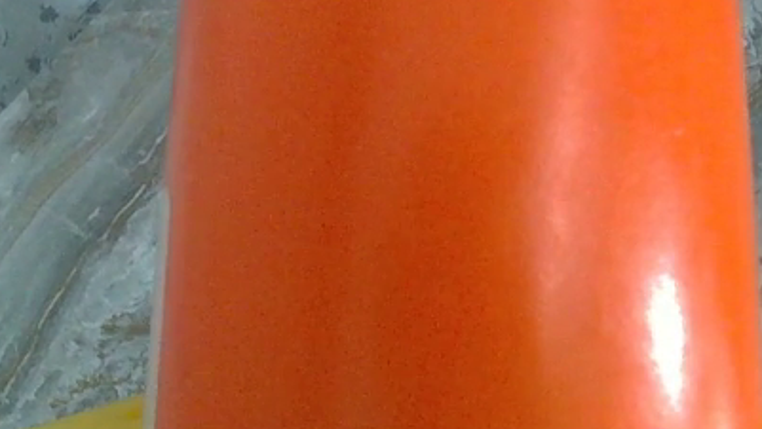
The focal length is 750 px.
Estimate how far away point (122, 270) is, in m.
0.377
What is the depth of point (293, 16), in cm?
5.5
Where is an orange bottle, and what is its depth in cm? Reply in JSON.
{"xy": [458, 352], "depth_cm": 5.1}
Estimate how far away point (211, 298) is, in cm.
5.6
